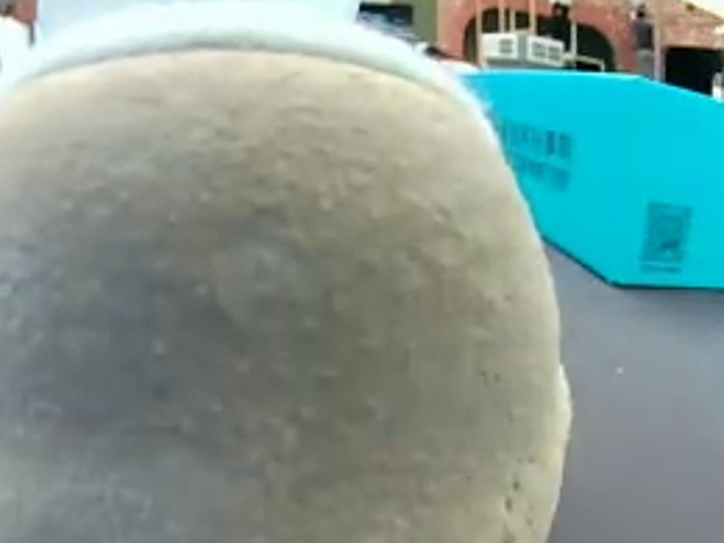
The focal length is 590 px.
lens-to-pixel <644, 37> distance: 244 inches.
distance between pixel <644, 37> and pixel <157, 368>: 303 inches.
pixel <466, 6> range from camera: 264 inches.
